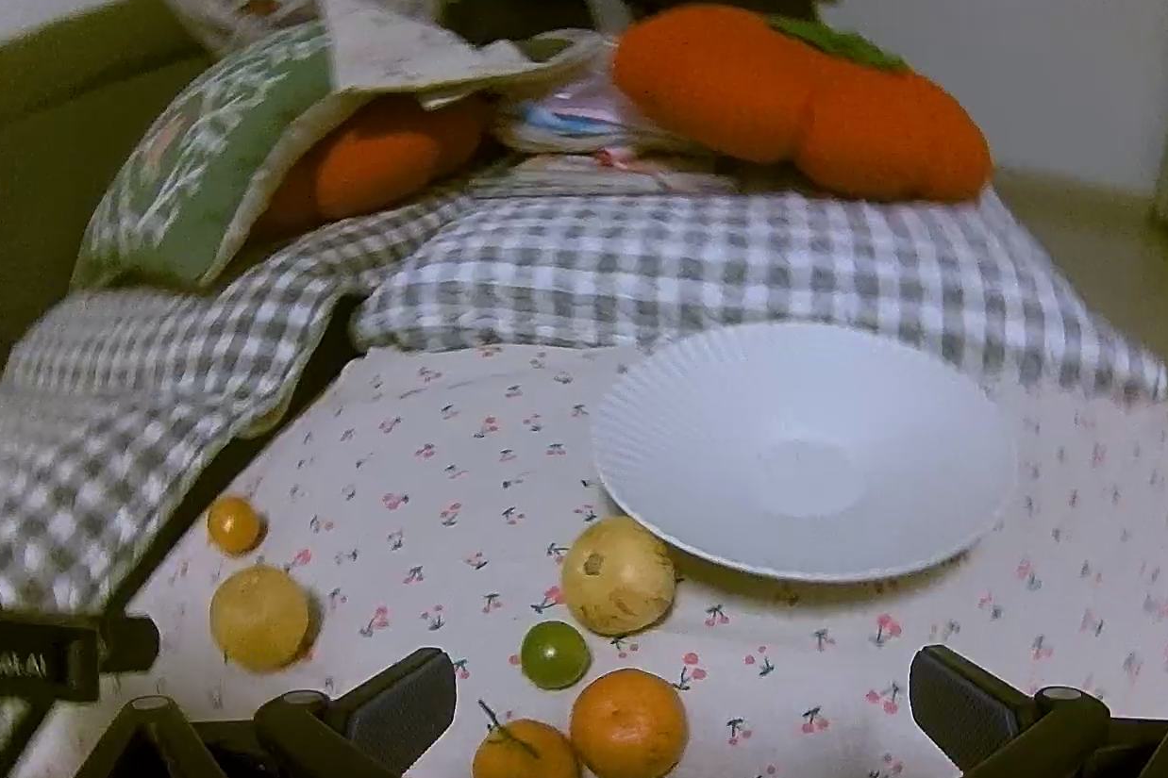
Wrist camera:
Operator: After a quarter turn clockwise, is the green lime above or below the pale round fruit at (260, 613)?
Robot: below
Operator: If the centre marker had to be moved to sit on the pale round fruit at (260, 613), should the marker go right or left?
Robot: left
